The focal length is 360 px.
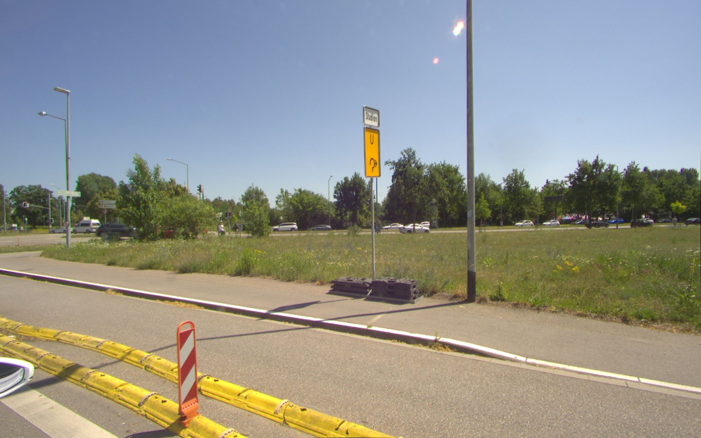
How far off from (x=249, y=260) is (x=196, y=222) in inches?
762

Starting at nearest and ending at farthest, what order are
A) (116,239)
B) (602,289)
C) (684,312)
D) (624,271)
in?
(684,312)
(602,289)
(624,271)
(116,239)

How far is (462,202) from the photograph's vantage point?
75148mm

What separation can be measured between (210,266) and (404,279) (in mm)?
6385

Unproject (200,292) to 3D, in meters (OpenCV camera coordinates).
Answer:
(-3.27, 1.40, 7.79)

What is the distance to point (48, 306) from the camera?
7.01 m

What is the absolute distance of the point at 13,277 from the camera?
11239 mm

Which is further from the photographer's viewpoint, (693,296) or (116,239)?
(116,239)

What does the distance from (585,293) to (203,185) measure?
43.9 meters

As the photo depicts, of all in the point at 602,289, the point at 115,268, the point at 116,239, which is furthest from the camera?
the point at 116,239

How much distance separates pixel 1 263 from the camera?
14158mm

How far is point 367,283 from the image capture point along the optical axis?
23.2 feet

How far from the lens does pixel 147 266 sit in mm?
11878

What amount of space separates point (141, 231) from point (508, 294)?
24.1 m

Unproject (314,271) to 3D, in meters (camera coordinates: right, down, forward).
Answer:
(-0.95, 1.14, 9.27)

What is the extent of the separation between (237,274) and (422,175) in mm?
37203

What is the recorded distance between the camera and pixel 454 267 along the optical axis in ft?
35.9

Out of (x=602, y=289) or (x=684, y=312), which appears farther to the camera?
(x=602, y=289)

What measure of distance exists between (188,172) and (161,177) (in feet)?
91.5

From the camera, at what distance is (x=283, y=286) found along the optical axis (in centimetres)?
824

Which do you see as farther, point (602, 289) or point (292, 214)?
point (292, 214)

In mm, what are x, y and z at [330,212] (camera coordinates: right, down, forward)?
(-4210, -2503, 74202)

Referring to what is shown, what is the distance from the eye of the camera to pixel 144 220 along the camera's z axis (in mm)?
24173
